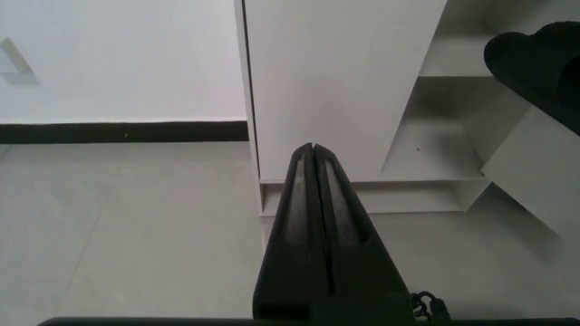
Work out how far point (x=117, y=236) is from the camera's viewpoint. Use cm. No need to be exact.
59 cm.
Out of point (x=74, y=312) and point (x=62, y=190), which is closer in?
Point (x=74, y=312).
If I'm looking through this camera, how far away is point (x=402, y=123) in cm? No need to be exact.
63 cm.
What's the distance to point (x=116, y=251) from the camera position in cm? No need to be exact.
57 cm.
